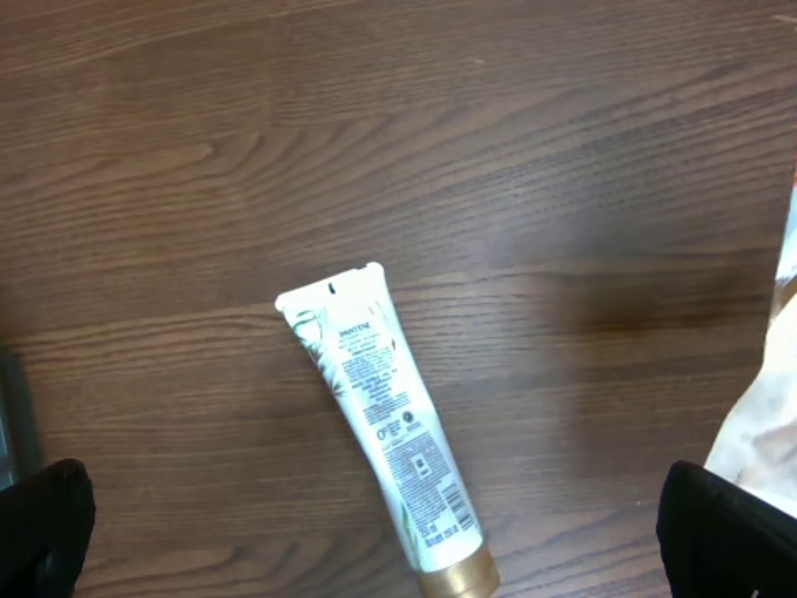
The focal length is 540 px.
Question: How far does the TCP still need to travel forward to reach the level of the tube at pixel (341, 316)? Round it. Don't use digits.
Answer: twenty-three centimetres

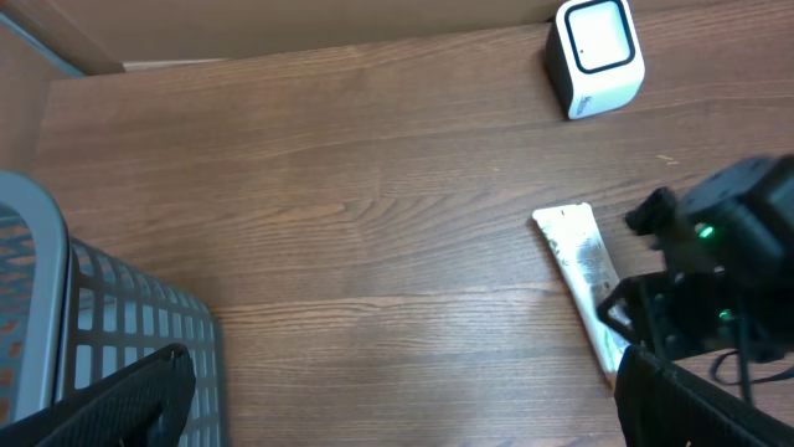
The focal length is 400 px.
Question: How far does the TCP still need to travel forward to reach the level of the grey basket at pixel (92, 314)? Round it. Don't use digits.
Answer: fourteen centimetres

